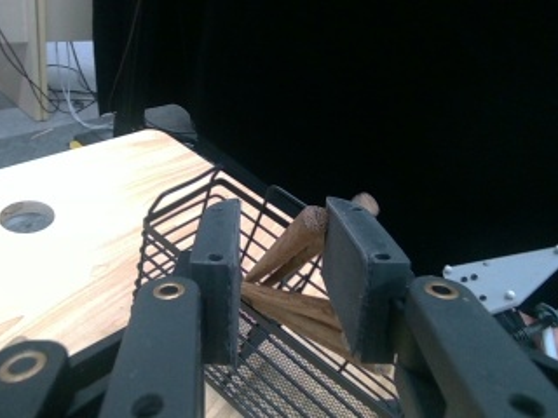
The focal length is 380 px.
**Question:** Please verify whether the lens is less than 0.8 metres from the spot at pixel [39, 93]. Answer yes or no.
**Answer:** no

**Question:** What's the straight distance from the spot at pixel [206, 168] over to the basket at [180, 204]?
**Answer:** Around 0.28 metres.

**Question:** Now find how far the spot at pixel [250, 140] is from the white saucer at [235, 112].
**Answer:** I'd need a view that shows the white saucer, and this one doesn't.

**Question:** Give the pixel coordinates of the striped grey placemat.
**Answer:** This image doesn't seem to have a striped grey placemat in it.

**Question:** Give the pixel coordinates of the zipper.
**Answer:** This photo doesn't show any zipper.

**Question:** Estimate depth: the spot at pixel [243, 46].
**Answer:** The camera is 1.36 metres from the spot at pixel [243, 46].

